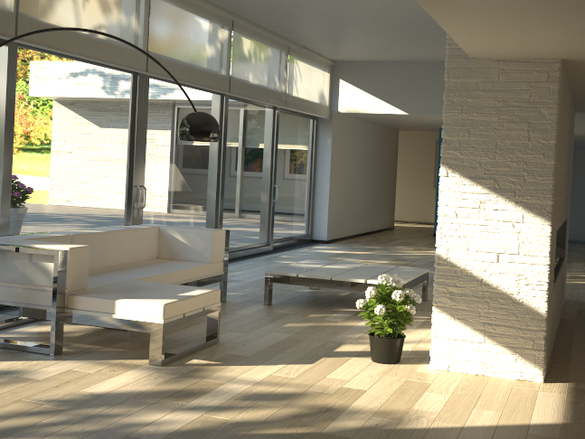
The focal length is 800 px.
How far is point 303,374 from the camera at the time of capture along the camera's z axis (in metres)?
4.80

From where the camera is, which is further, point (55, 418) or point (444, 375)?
point (444, 375)

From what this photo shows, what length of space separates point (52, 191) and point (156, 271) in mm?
1294

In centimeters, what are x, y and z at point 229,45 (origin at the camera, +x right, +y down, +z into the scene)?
(-76, -209, 959)

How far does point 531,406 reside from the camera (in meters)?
4.31

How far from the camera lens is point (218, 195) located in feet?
31.9

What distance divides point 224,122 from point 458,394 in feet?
19.3

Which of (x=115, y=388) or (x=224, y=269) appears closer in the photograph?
(x=115, y=388)

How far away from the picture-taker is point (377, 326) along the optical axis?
16.7 feet

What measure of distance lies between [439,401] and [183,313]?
1.69 metres

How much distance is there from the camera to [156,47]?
8072mm

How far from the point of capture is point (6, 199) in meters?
6.27

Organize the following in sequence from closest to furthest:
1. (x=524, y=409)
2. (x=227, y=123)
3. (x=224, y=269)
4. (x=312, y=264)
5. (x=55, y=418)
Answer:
(x=55, y=418) < (x=524, y=409) < (x=224, y=269) < (x=312, y=264) < (x=227, y=123)

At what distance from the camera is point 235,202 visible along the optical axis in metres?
10.4

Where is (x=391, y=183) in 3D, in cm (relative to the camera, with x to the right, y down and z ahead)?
(217, -78, 1738)

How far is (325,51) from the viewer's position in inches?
482

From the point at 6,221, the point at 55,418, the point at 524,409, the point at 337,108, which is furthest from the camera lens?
the point at 337,108

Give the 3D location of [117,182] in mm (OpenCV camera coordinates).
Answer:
(-1666, -361, 7724)

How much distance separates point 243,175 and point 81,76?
12.5 ft

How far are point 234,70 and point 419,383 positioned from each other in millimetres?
5976

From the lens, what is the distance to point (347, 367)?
16.4ft

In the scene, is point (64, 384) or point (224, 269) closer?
point (64, 384)

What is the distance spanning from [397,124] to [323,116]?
295 centimetres
